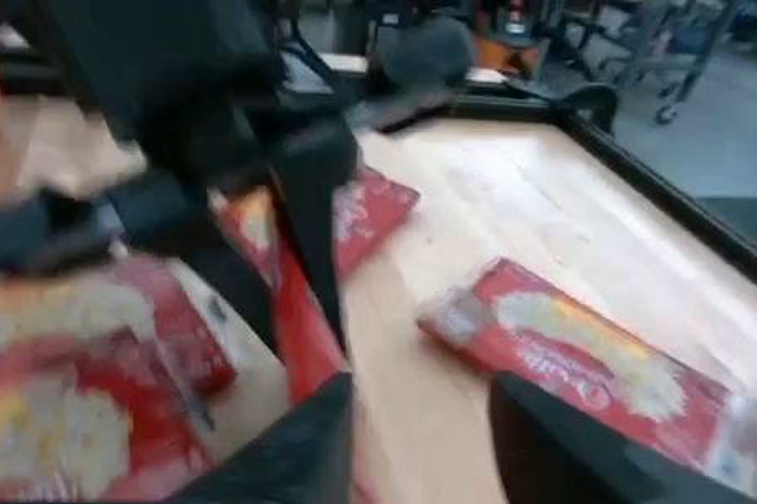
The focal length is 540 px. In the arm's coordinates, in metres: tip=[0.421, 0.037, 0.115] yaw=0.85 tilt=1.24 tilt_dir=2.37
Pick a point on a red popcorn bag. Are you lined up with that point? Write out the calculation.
Red popcorn bag: at (514, 324)
Where the gripper would land, going straight down: below the image
Error right in the image ≈ 0.089 m
Error up in the image ≈ 0.156 m
Image right, in the arm's axes = (cos(yaw), sin(yaw)) = (cos(0.85), sin(0.85)) = (0.660, 0.751)
Image up, in the arm's axes = (-sin(yaw), cos(yaw)) = (-0.751, 0.660)
Move = error right × image right + error up × image up = 0.089 × (0.660, 0.751) + 0.156 × (-0.751, 0.660) = (-0.058, 0.170) m
Goal = tip + move = (0.421, 0.037) + (-0.058, 0.170) = (0.363, 0.207) m
Length of the move = √((-0.058)² + 0.170²) = 0.180 m
Lined up (within 0.02 m)? 0.180 ≥ 0.02, so no
